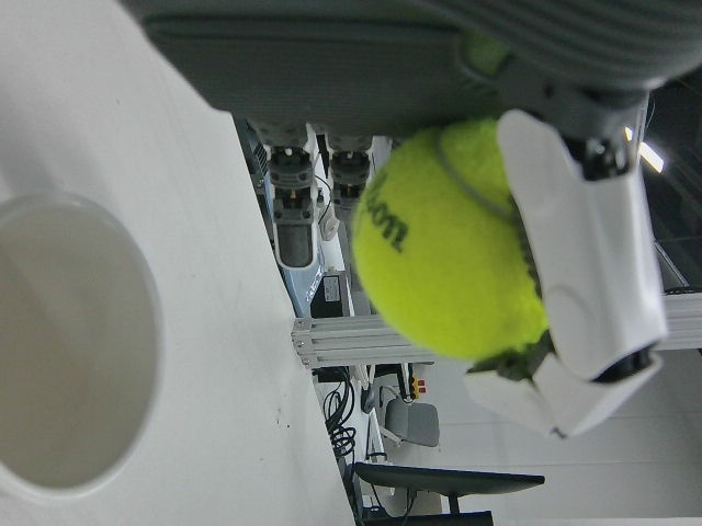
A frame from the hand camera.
(1) Does the ball seen at 449,241 fall at a range of less than 6 centimeters from the camera? Yes or no?
Solution: No
(2) the depth at the surface at 40,404? Give it in cm.
Solution: Around 19.6 centimeters
(3) am i right that the surface at 381,329 is further from camera than the surface at 304,112
Yes or no?
Solution: Yes
(4) For my depth test, please say which of the surface at 56,321 and the surface at 346,502 is the farther object.
Solution: The surface at 346,502
(5) How far are the surface at 40,404 and the ball seen at 449,241 from each other? Give it in cm.
Solution: Around 17.9 centimeters
(6) If I'm looking through this camera, how far away is the surface at 250,25? Give it in cm.
Solution: Around 7.8 centimeters
(7) camera to the surface at 335,36 distance pls
Give it in cm.
Solution: Around 7.8 centimeters
